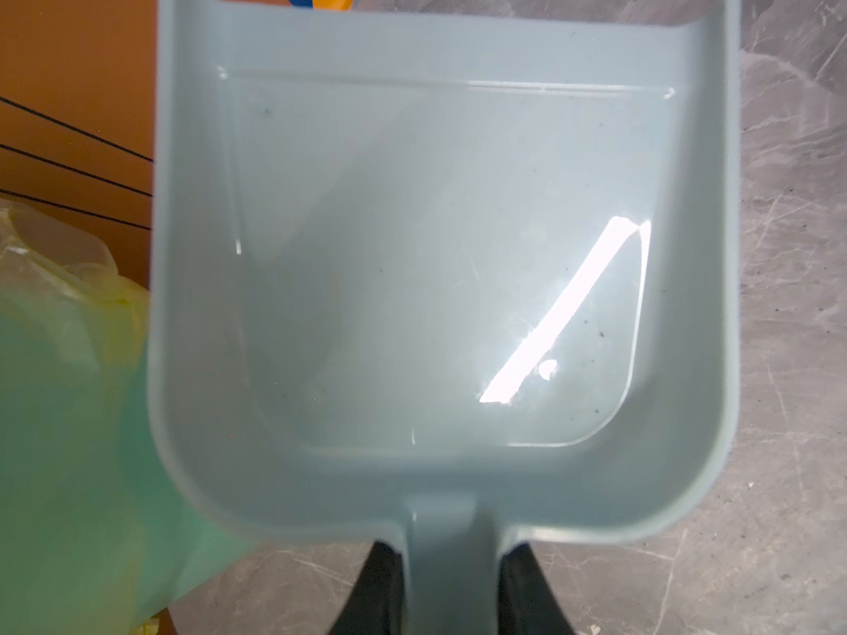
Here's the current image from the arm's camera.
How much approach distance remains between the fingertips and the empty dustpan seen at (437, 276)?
Roughly 15 mm.

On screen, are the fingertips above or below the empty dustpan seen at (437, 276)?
Below.

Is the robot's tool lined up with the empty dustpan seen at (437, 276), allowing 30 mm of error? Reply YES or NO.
NO

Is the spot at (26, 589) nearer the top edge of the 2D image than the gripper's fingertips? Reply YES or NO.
NO.

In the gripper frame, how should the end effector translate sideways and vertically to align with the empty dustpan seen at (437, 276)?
Left by 2 mm / up by 58 mm.

